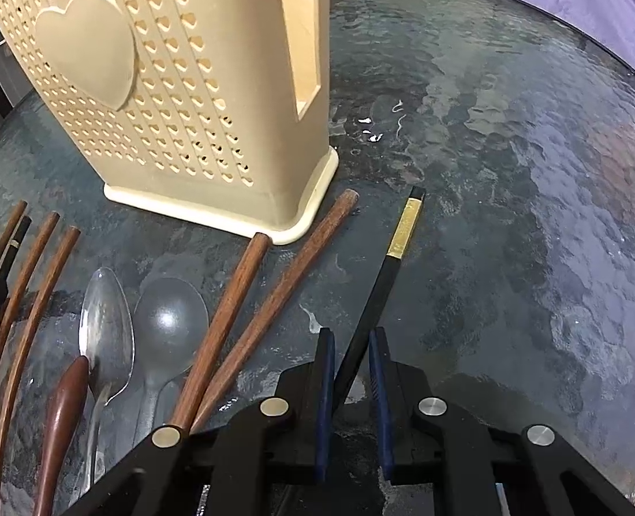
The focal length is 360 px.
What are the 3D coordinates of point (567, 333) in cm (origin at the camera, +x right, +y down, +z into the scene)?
(10.7, 3.4, 12.4)

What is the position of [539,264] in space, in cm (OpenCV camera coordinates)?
(10.3, 0.4, 14.2)

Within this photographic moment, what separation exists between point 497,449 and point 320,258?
0.356 ft

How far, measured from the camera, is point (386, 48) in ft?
0.807

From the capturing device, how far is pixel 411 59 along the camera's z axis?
0.235m

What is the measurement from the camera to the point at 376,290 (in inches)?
5.71

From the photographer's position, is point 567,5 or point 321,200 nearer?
point 321,200

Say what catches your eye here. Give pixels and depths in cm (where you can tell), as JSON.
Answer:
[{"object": "holder", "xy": [160, 65], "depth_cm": 8.9}, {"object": "gold band", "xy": [396, 244]}]

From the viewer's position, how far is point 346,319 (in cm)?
14.0

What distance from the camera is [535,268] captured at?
0.141 metres

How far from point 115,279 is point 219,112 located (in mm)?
107

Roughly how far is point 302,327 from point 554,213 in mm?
139

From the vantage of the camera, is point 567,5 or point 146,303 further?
point 567,5

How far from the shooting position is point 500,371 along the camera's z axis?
121 mm

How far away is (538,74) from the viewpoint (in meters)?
0.223

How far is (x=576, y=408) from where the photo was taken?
10.8cm

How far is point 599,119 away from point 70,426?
37.6 cm

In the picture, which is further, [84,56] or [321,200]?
[321,200]
